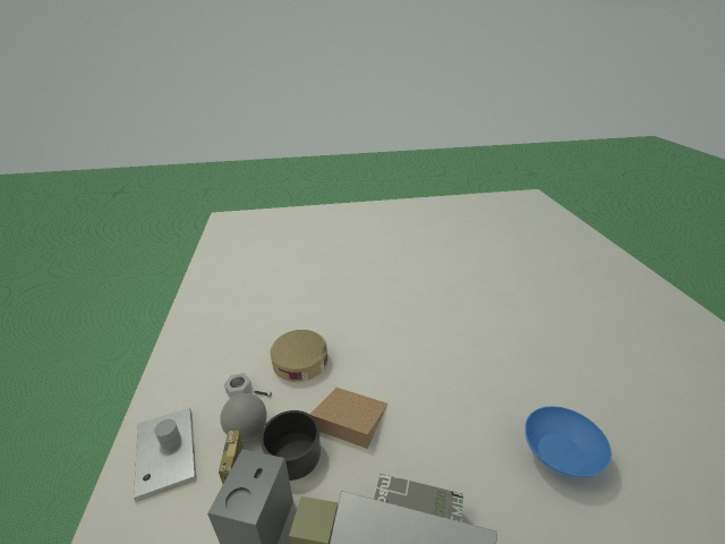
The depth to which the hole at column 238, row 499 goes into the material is 0.4 cm.
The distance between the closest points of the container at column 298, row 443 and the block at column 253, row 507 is 1.9 cm.
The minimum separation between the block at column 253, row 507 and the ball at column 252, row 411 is 5.7 cm.
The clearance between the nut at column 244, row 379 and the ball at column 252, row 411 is 3.0 cm.
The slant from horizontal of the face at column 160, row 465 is 0°.
